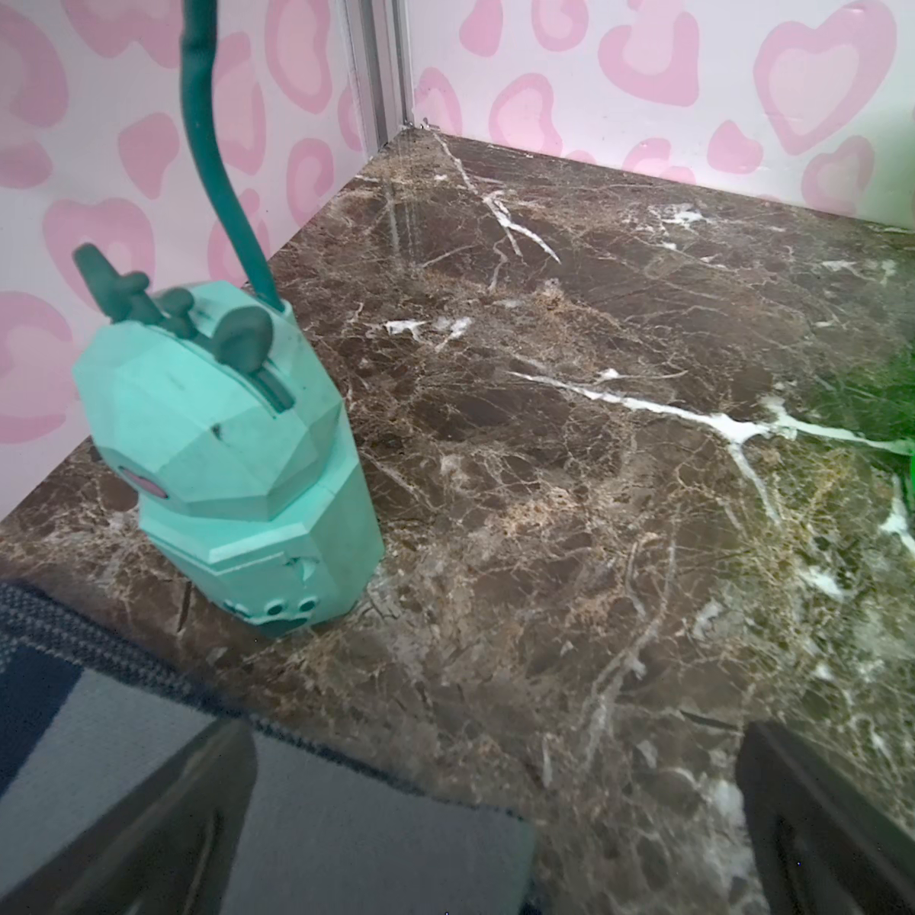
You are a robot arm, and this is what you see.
Is the teal toy left or right of the robot hand?
A: right B: left

B

Am I supposed to move up or down in my camera frame to point at the teal toy?
A: down B: up

B

What is the projected distance from the fingertips to the teal toy along the approach direction?
A: 80 mm B: 55 mm C: 116 mm D: 38 mm

D

